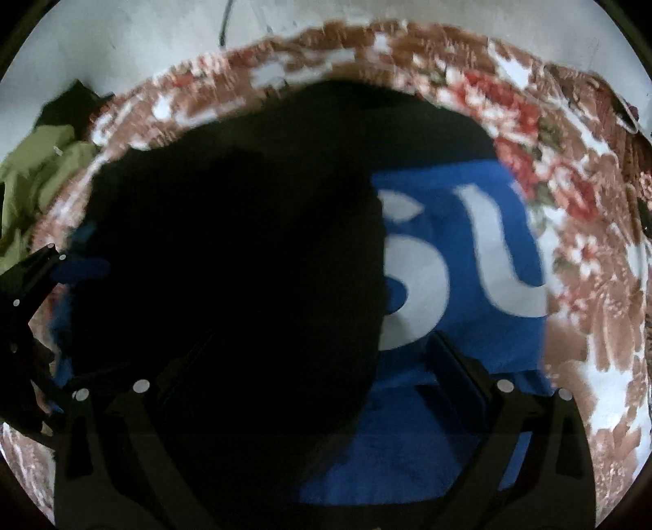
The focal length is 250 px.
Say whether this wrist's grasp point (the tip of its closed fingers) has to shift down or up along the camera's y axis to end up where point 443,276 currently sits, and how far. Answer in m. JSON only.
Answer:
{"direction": "up", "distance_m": 0.030}

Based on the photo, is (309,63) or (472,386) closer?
(472,386)

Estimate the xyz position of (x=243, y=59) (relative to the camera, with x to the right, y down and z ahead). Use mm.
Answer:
(-177, -436, 379)

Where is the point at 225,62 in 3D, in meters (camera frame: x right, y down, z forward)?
(-0.221, -0.443, 0.382)

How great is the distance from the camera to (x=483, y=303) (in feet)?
0.38

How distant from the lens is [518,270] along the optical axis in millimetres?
120

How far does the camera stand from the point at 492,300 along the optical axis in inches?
4.57

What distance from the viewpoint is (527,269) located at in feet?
0.39

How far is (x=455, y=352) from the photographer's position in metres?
0.09

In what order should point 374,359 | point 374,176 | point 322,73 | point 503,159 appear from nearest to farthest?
point 374,359
point 374,176
point 503,159
point 322,73

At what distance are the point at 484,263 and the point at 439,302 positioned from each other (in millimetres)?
38

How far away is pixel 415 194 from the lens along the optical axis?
149 mm

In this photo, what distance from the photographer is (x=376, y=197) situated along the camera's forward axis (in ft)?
0.47

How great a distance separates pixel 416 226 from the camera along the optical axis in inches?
5.51

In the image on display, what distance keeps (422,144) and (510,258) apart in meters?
0.10

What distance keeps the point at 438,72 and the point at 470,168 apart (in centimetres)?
30.3

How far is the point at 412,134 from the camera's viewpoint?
0.17 m

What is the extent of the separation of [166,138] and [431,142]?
404mm

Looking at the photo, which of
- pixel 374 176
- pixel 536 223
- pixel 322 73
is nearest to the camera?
pixel 374 176

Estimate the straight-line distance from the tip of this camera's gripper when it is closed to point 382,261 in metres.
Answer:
0.05

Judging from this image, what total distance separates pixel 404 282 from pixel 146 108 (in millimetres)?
686

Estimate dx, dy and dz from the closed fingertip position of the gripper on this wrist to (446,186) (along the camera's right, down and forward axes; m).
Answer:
(0.079, -0.088, 0.019)

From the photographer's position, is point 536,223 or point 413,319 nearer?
point 413,319

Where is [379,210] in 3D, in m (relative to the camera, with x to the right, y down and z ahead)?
(0.030, -0.031, 0.138)

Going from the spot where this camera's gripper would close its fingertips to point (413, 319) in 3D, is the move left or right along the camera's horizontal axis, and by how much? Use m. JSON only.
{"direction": "right", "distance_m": 0.042}

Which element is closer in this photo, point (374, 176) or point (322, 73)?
point (374, 176)

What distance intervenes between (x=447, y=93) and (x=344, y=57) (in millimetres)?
197
